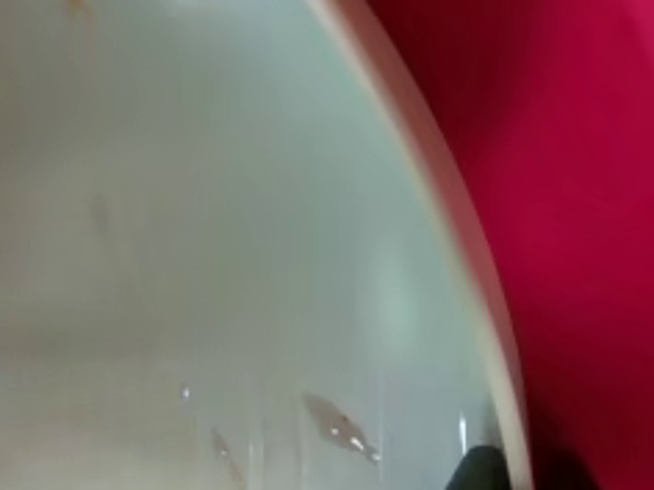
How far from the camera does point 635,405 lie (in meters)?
0.089

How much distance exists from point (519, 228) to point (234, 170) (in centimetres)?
2.9

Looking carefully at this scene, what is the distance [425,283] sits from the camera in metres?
0.089

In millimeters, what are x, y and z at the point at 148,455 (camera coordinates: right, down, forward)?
(-21, 25, 120)

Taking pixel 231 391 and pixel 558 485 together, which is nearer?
pixel 558 485

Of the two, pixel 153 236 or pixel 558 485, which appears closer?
pixel 558 485

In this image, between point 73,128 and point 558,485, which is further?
point 73,128

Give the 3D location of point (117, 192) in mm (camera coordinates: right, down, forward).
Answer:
(-22, -6, 104)

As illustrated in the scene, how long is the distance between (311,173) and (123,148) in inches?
0.89

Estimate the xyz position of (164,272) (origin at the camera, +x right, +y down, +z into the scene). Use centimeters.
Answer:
(-1.7, 0.3, 10.5)

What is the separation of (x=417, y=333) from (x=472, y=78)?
0.086ft

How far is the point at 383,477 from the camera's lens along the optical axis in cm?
10.3

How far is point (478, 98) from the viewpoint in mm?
84

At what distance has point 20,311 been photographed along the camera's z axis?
12.0 cm

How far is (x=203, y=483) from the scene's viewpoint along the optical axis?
117mm

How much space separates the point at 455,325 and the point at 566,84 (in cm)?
2.6

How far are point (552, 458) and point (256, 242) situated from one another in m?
0.037

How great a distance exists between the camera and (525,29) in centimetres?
7.9

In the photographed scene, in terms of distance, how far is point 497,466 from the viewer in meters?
0.086

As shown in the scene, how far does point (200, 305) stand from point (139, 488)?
3.1 cm

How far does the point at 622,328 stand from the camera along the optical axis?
0.283 feet
